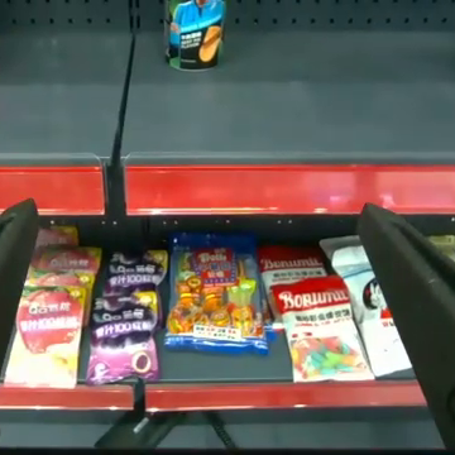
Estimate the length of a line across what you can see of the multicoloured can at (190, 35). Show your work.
Physical size ≈ 6.0 cm
Edges: (166, 35), (223, 35)
Apparent size = 223 − 166 = 57 px
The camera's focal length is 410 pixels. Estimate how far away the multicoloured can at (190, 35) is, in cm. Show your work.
Distance from the camera = focal length × physical size / apparent size = 410 × 6.0 / 57 = 43.2 cm
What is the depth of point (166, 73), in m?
0.440
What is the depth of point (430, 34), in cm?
51.6
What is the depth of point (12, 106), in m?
0.392
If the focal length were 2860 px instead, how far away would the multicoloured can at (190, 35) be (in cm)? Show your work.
Distance from the camera = focal length × physical size / apparent size = 2860 × 6.0 / 57 = 301.1 cm
